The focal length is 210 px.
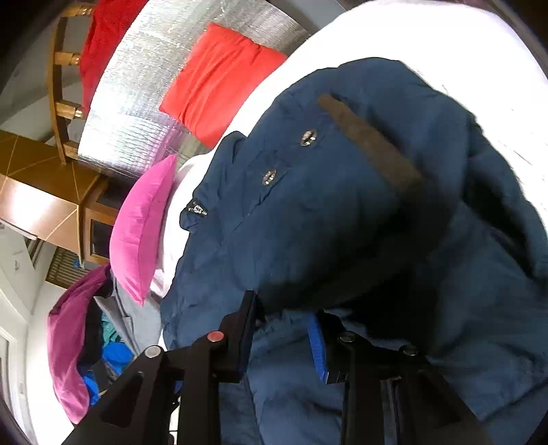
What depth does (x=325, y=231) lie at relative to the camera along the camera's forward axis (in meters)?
0.103

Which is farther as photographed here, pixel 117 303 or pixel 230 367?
pixel 117 303

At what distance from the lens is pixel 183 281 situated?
218 millimetres

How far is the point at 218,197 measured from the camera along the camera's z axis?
0.267 meters

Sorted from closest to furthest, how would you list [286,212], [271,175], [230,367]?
1. [230,367]
2. [286,212]
3. [271,175]

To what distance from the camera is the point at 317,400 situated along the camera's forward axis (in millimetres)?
100

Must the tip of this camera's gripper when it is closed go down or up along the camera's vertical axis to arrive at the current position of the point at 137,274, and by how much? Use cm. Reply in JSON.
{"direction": "down", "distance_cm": 4.7}

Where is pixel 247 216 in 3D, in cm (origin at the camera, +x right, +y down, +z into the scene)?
(-2.3, -1.9, 15.9)

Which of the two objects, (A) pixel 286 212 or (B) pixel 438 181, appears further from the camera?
(A) pixel 286 212

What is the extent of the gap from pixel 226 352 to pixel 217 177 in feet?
0.820

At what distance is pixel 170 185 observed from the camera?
1.573 ft

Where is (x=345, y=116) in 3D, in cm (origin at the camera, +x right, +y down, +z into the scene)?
(4.1, -7.5, 10.7)

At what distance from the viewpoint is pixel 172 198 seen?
0.498 metres

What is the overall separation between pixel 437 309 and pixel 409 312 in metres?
0.017

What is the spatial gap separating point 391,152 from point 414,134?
20 mm

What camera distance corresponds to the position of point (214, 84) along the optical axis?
494 millimetres

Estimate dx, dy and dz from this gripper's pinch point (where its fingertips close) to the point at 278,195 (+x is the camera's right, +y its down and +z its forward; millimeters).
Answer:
(0, -66, 6)

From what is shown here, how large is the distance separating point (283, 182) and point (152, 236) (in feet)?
1.548

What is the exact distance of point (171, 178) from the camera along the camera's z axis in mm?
463

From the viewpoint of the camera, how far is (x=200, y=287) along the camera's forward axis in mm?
185

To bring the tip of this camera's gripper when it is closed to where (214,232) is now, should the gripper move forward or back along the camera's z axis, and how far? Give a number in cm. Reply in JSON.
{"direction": "forward", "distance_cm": 6.7}

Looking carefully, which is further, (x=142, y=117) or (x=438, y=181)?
(x=142, y=117)

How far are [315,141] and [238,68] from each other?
57.0 centimetres

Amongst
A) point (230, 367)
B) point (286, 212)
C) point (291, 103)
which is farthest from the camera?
point (291, 103)

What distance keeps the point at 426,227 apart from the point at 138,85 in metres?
0.946

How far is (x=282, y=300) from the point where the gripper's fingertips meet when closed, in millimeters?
13

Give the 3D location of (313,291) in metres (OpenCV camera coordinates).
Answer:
(0.019, 0.027, 0.109)
